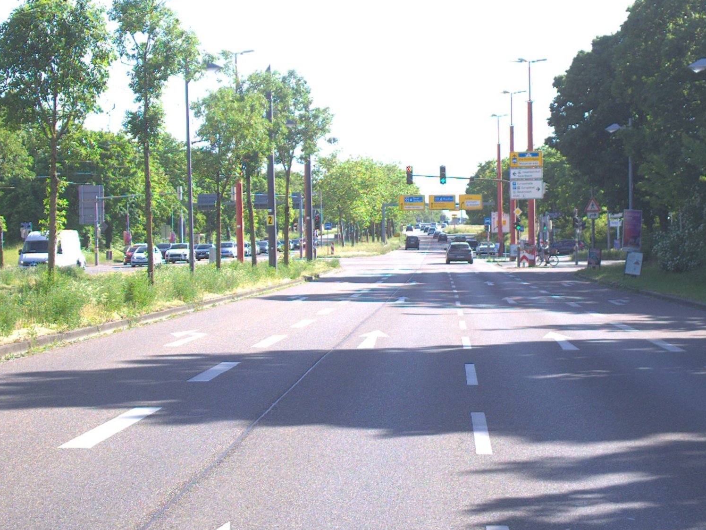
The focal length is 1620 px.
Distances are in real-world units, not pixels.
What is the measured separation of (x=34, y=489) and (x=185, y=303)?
2496cm

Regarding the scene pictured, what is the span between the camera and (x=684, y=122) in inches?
2126

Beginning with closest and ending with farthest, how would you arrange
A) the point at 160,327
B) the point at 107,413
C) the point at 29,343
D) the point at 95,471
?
the point at 95,471
the point at 107,413
the point at 29,343
the point at 160,327

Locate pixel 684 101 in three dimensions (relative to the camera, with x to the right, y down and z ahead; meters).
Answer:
(11.22, -5.48, 54.78)

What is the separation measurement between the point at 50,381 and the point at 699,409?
6790mm

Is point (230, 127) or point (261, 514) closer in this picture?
point (261, 514)

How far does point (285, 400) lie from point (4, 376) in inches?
159

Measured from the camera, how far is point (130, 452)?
1144 centimetres

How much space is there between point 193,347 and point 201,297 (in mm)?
14464

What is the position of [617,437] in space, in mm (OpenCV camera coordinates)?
(2065, 1332, 12632)

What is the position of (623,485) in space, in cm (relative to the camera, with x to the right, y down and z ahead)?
(170, 138, 1023)

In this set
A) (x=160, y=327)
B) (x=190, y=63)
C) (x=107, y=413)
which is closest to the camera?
(x=107, y=413)

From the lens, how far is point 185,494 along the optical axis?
9756 mm

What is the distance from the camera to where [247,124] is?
156 feet

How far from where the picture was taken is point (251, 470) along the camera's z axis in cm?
1069

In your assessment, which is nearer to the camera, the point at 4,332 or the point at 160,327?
the point at 4,332

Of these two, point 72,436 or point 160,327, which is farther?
point 160,327

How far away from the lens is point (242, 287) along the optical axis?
4412 cm

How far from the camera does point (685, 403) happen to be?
50.1 ft

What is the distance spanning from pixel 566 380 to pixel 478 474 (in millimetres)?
7445

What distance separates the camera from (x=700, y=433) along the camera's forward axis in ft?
42.5

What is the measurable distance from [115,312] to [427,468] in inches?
709

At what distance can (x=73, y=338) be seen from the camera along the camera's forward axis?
24.0 m
